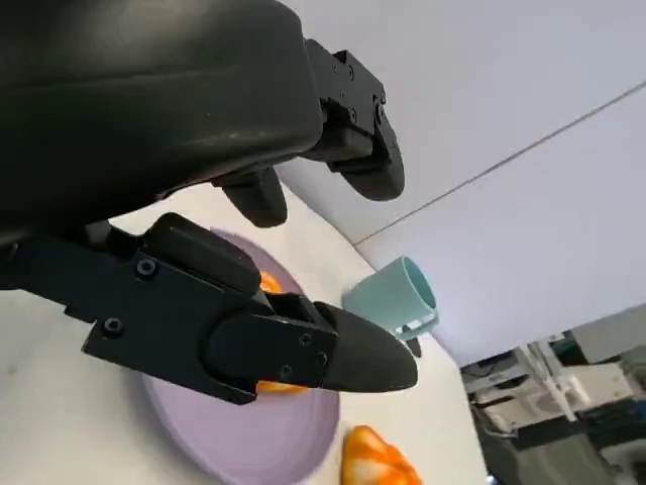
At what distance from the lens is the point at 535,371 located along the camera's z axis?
59.30 inches

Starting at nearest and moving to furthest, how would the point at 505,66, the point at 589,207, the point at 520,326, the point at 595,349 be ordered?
the point at 505,66, the point at 589,207, the point at 520,326, the point at 595,349

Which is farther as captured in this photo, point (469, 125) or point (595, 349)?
point (595, 349)

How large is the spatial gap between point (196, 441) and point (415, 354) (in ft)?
1.58

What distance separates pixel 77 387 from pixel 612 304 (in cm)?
79.4

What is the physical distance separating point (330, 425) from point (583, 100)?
0.48 metres

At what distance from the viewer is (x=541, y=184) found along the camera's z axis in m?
0.56

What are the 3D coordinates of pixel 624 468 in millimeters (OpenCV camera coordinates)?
(2772, 2109, 3686)

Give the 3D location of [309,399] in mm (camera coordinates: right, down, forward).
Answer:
(-17, 140, 357)

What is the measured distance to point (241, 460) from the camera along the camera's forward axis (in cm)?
26.8

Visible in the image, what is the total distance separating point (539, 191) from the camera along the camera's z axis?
1.872 feet

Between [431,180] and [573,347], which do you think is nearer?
[431,180]

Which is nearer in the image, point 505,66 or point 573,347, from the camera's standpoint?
point 505,66

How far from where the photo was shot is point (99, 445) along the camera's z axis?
0.677ft

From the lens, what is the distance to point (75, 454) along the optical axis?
0.20 meters

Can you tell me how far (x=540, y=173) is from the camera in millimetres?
552

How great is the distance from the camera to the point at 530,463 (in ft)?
10.23

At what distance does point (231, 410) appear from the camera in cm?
28.7

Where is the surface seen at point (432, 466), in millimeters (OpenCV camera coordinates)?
(133, 285, 505)

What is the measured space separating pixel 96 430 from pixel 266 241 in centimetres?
27.9

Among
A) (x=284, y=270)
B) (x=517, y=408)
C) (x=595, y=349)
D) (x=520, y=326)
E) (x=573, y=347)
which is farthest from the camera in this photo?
(x=517, y=408)

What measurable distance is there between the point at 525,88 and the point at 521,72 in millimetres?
21

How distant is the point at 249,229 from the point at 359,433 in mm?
238
